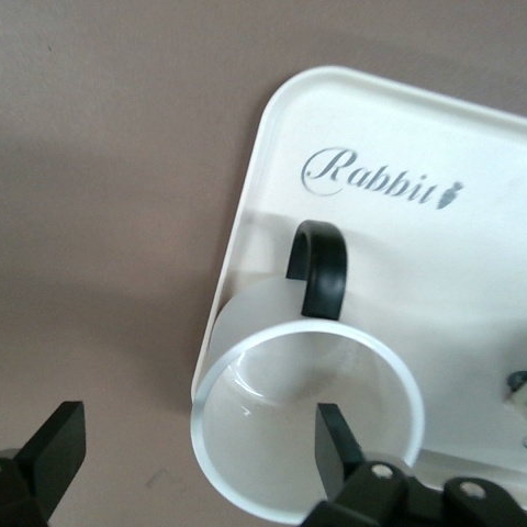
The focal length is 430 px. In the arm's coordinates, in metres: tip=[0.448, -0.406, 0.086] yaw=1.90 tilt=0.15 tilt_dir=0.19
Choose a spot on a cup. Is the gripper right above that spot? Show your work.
Cup: pixel (282, 357)
Where the gripper would land: (201, 414)
Gap right in the picture ≈ 0.042 m
Gap up in the picture ≈ -0.013 m, after correcting for the viewing angle (in raw pixels, the point is above the landing spot)
Picture right, in the arm's axes = (cos(yaw), sin(yaw)) = (cos(1.90), sin(1.90)) = (-0.323, 0.946)
Picture up, in the arm's axes = (-sin(yaw), cos(yaw)) = (-0.946, -0.323)
Move = gap right × picture right + gap up × picture up = 0.042 × (-0.323, 0.946) + (-0.013) × (-0.946, -0.323) = (-0.001, 0.044) m
New position = tip + move = (0.448, -0.406) + (-0.001, 0.044) = (0.447, -0.362) m
Distance to move = √((-0.001)² + 0.044²) = 0.044 m
Lined up (within 0.02 m)? 0.044 ≥ 0.02, so no
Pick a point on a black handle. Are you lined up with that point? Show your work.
Black handle: pixel (318, 253)
Where the gripper would land: (201, 414)
Gap right in the picture ≈ 0.049 m
Gap up in the picture ≈ 0.064 m
Picture right, in the arm's axes = (cos(yaw), sin(yaw)) = (cos(1.90), sin(1.90)) = (-0.323, 0.946)
Picture up, in the arm's axes = (-sin(yaw), cos(yaw)) = (-0.946, -0.323)
Move = gap right × picture right + gap up × picture up = 0.049 × (-0.323, 0.946) + 0.064 × (-0.946, -0.323) = (-0.076, 0.026) m
New position = tip + move = (0.448, -0.406) + (-0.076, 0.026) = (0.372, -0.380) m
Distance to move = √((-0.076)² + 0.026²) = 0.080 m
Lined up (within 0.02 m)? 0.080 ≥ 0.02, so no
